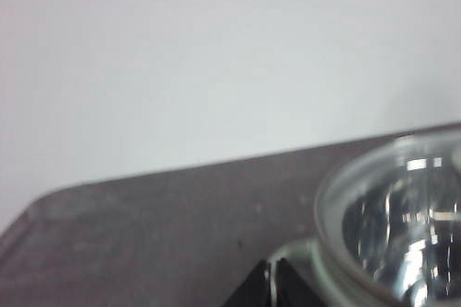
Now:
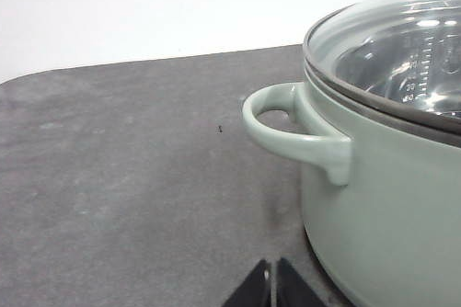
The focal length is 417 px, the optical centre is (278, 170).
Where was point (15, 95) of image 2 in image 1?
[49, 213]
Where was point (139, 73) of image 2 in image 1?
[162, 184]
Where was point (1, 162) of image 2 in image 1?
[39, 287]
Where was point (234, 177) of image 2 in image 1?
hidden
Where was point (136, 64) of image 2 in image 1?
[159, 175]
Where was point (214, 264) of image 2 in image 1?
out of view
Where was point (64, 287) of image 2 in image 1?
out of view
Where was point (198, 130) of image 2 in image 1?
[219, 246]
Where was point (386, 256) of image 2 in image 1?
out of view
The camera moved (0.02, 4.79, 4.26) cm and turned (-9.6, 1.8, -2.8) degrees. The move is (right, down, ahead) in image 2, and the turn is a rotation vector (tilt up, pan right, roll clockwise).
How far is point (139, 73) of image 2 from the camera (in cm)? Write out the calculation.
In image 1: (162, 184)
Lens distortion: small
Without the rotation = (162, 184) rotated by (9.6, -1.8, 2.8) degrees = (148, 107)
Parallax in y = 107 - 73 = 34 px
Pixels from centre = 107 - 170 = -63 px
Depth = (focal length * move down - pixels from centre * move ahead) / parallax = (417 * 4.79 - (-63) * 4.26) / 34 = (1997.43 - (-268.38)) / 34 = 2265.81 / 34 = 66.6 cm
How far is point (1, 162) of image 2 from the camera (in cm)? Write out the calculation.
In image 1: (39, 287)
Lens distortion: small
Without the rotation = (39, 287) rotated by (9.6, -1.8, 2.8) degrees = (25, 204)
Parallax in y = 204 - 162 = 42 px
Pixels from centre = 204 - 170 = 34 px
Depth = (focal length * move down - pixels from centre * move ahead) / parallax = (417 * 4.79 - 34 * 4.26) / 42 = (1997.43 - 144.84) / 42 = 1852.59 / 42 = 44.1 cm
